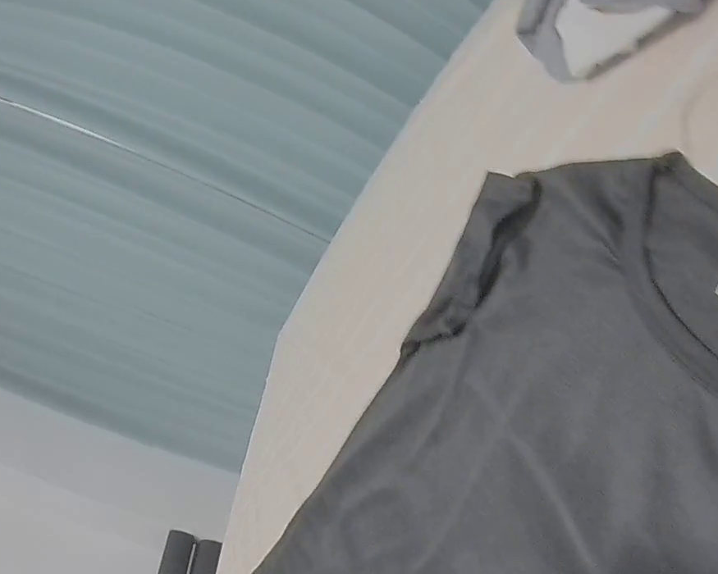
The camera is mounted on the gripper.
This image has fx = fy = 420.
I need to know which is nearer the camera, the surface at (386, 554) or the surface at (206, 211). Tell me briefly. Answer: The closer one is the surface at (386, 554).
Range to the surface at (577, 412) (m)? Tell me briefly. Answer: I'd estimate 0.17 m.
Using depth, how far is the surface at (253, 353) from the surface at (487, 438) (m)? Tell me briefly. Answer: Around 1.91 m.
Now find how far the surface at (206, 211) is from the surface at (82, 540). Report lengths in m. Tell me briefly. Answer: They're about 1.88 m apart.
Between the surface at (487, 438) and the surface at (253, 353), which is further from where the shot was taken? Tell me briefly. Answer: The surface at (253, 353) is more distant.
